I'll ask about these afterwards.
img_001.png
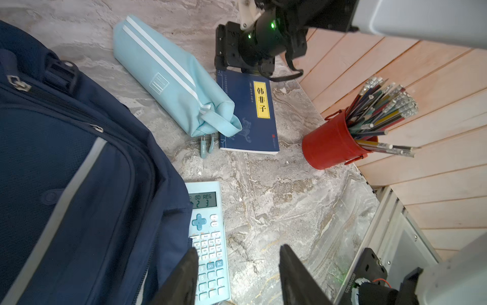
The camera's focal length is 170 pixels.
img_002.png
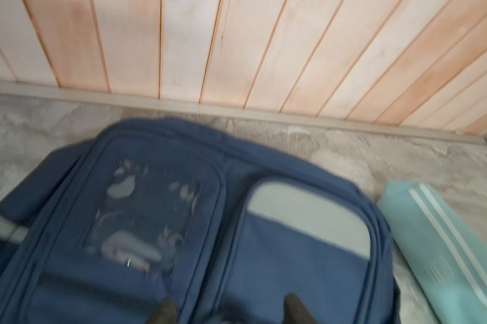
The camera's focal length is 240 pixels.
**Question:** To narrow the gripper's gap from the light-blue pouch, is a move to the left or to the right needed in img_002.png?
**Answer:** Right

